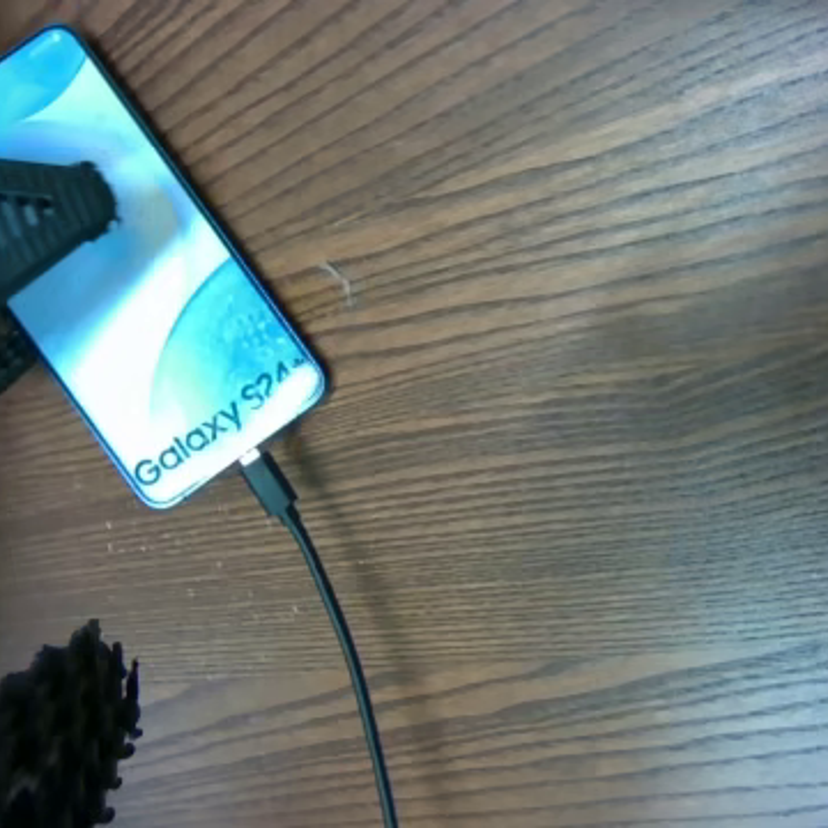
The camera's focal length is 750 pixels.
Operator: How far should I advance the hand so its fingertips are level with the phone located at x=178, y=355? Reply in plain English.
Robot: In the pointing direction, the distance still to close between the jaws and the phone located at x=178, y=355 is 7 in.
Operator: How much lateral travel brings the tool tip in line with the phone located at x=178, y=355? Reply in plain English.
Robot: Measured left/right from the fingertips, the phone located at x=178, y=355 sits 5 in left.
